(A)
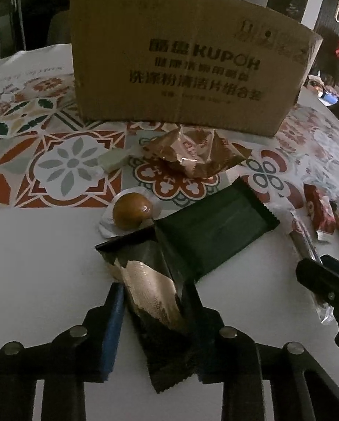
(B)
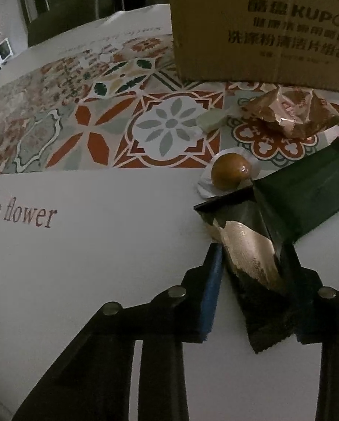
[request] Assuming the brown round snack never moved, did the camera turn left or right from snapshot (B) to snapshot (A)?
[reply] right
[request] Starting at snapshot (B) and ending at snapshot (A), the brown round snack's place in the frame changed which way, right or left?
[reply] left
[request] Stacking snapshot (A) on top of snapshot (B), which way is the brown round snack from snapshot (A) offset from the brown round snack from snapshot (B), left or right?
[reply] left
